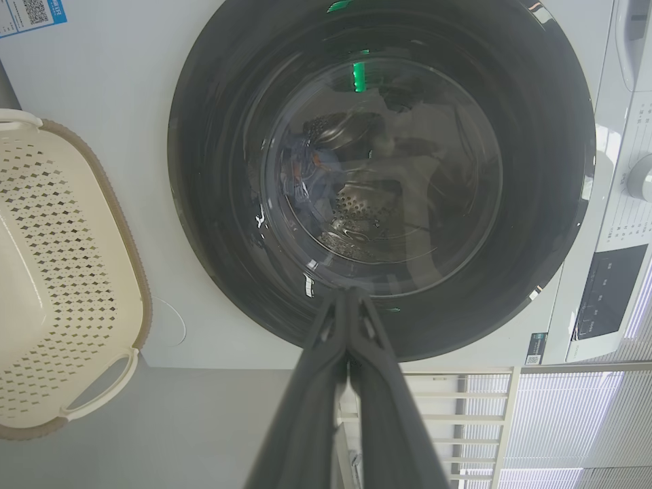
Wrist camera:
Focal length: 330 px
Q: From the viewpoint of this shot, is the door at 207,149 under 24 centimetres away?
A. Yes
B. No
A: B
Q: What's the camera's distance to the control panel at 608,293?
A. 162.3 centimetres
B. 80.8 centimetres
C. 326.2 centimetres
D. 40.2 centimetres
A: D
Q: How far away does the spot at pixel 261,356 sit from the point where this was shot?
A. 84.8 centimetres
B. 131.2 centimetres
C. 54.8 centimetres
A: C
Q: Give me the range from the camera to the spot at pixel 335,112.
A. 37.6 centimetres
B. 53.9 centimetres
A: A
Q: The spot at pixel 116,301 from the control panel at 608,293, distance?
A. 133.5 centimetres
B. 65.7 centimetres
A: B
